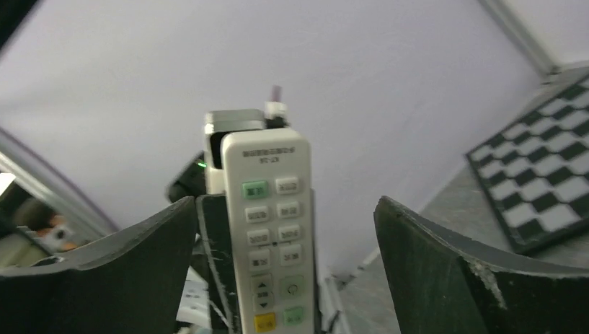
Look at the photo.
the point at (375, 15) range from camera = 71 centimetres
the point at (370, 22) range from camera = 71 centimetres
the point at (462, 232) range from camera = 57 centimetres
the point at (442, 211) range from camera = 65 centimetres
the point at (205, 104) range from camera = 72 centimetres
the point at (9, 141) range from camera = 71 centimetres
